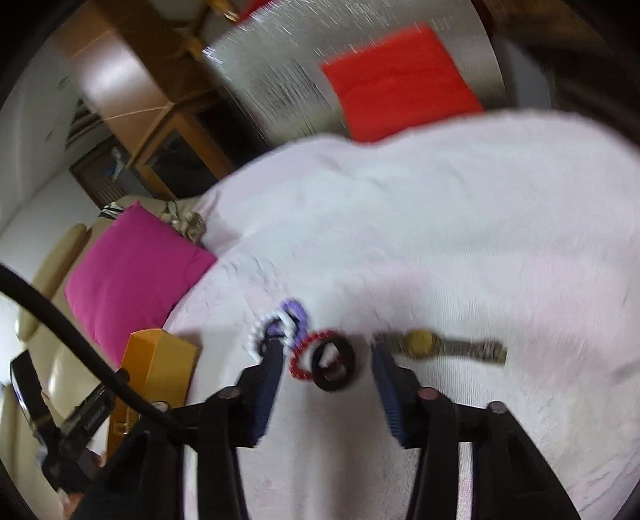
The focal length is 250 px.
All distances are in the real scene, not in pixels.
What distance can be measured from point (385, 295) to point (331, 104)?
2.764 feet

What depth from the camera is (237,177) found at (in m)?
0.62

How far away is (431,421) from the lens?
0.06m

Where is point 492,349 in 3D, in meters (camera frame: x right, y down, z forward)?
(0.115, 0.045, 0.135)

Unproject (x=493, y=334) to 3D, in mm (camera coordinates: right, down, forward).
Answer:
(123, 38, 145)

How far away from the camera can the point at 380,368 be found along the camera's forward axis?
0.11 meters

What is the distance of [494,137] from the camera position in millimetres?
289

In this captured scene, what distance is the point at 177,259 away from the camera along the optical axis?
498mm

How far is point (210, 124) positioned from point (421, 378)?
1014 millimetres

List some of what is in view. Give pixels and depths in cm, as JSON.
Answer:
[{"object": "watch", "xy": [424, 342], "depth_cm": 16.8}]

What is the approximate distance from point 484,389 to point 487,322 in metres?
0.05

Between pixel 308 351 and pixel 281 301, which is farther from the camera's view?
pixel 281 301

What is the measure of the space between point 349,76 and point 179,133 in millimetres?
630

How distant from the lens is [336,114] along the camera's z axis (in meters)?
0.76

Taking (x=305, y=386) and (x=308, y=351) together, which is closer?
(x=305, y=386)

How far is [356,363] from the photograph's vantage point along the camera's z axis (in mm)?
197

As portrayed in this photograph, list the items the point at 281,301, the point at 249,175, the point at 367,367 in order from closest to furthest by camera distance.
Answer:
the point at 367,367, the point at 281,301, the point at 249,175

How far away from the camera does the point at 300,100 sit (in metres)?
0.74
